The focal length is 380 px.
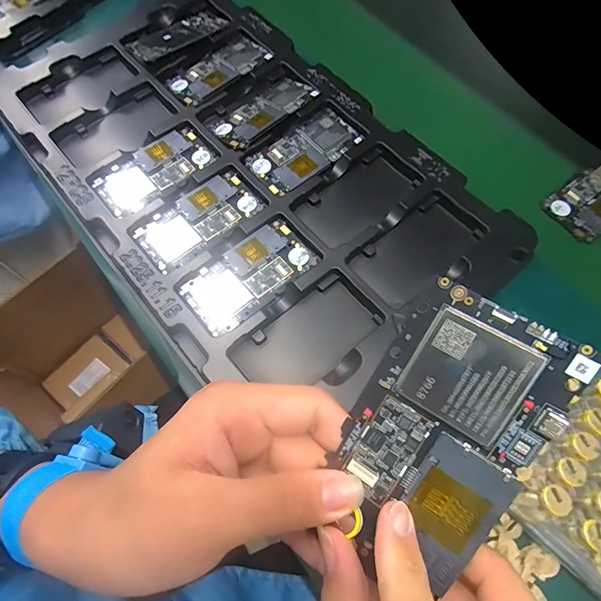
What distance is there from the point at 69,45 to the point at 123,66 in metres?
0.083

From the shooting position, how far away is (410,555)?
0.138 m

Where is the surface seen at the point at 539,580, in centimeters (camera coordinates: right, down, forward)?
(17.8, 21.1, 27.8)

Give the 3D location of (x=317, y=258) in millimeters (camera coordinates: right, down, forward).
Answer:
(16, -40, 378)

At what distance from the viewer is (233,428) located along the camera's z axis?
0.162 metres

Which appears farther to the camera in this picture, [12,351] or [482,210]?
[12,351]

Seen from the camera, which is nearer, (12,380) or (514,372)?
(514,372)

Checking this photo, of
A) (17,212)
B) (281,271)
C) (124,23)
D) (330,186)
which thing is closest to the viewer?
(281,271)

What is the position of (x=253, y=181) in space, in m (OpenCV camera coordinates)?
(-0.053, -0.127, 0.416)

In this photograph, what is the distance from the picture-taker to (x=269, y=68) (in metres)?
0.480

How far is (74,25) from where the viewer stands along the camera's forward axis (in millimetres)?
538

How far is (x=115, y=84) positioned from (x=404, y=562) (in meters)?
0.562

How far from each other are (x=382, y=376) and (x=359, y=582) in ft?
0.271

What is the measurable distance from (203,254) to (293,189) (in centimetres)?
12.0

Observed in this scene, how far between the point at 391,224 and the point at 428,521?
30.2 cm

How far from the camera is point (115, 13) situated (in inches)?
21.11

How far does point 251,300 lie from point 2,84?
41.7 centimetres

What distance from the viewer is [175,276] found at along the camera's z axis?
0.361m

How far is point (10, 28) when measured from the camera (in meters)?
0.516

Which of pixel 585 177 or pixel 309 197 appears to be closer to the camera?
pixel 309 197

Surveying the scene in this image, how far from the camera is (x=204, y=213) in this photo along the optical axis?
15.67 inches

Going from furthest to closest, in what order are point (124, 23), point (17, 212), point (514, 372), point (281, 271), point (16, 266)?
point (16, 266) → point (17, 212) → point (124, 23) → point (281, 271) → point (514, 372)

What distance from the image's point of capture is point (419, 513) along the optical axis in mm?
152
